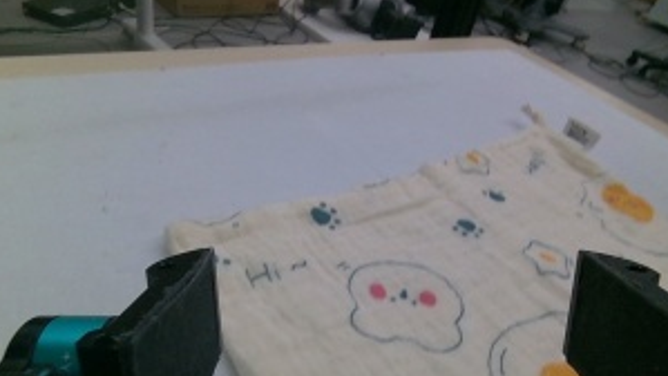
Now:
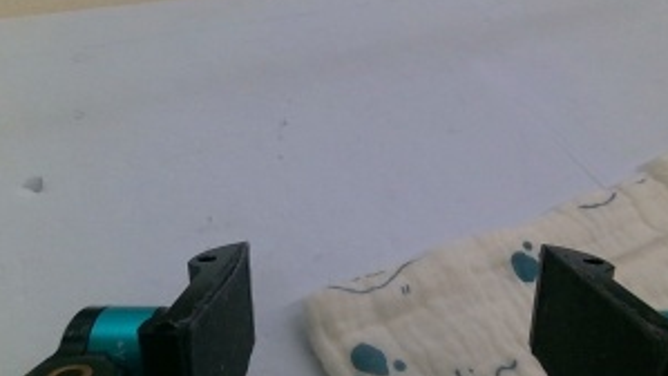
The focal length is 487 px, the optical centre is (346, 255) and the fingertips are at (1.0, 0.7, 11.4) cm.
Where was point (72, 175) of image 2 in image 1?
[8, 169]
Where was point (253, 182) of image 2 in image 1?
[140, 174]
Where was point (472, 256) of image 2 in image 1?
[284, 209]
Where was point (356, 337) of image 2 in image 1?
[199, 247]
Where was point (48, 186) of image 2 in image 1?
out of view
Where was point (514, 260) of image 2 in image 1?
[313, 213]
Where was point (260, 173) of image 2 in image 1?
[145, 170]
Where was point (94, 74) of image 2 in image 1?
[27, 114]
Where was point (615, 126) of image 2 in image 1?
[398, 146]
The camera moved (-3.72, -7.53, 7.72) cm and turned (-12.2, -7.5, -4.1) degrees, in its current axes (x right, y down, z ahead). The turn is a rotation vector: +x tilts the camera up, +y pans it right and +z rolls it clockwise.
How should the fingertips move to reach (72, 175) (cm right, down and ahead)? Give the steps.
In image 1: (8, 169)
Lens distortion: small
With the camera's turn undone = (8, 169) rotated by (12.2, 7.5, 4.1) degrees = (87, 46)
Parallax in y = 46 − 175 = -129 px
Pixels from centre = 46 − 255 = -209 px
Depth = (focal length × move down − pixels from centre × move ahead) / parallax = (487 × (-7.53) − (-209) × 7.72) / (-129) = (-3667.11 − (-1613.48)) / (-129) = -2053.63 / (-129) = 15.9 cm
Right of the camera = (x − centre x) × depth / focal length = (72 − 346) × 15.9 / 487 = -8.9 cm
Down from the camera = (y − centre y) × depth / focal length = (175 − 255) × 15.9 / 487 = -2.6 cm
Offset = (right, down, depth) − fingertips = (-8.9, -2.6, 15.9) − (1.0, 0.7, 11.4) = (-9.9, -3.3, 4.5) cm
Is that point where the fingertips would close? no
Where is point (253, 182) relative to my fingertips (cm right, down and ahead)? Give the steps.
In image 1: (140, 174)
Lens distortion: small
With the camera's turn undone = (140, 174) rotated by (12.2, 7.5, 4.1) degrees = (212, 55)
Parallax in y = 55 − 182 = -127 px
Pixels from centre = 55 − 255 = -200 px
Depth = (focal length × move down − pixels from centre × move ahead) / parallax = (487 × (-7.53) − (-200) × 7.72) / (-127) = (-3667.11 − (-1544)) / (-127) = -2123.11 / (-127) = 16.7 cm
Right of the camera = (x − centre x) × depth / focal length = (253 − 346) × 16.7 / 487 = -3.2 cm
Down from the camera = (y − centre y) × depth / focal length = (182 − 255) × 16.7 / 487 = -2.5 cm
Offset = (right, down, depth) − fingertips = (-3.2, -2.5, 16.7) − (1.0, 0.7, 11.4) = (-4.2, -3.2, 5.3) cm
Is that point where the fingertips would close? no
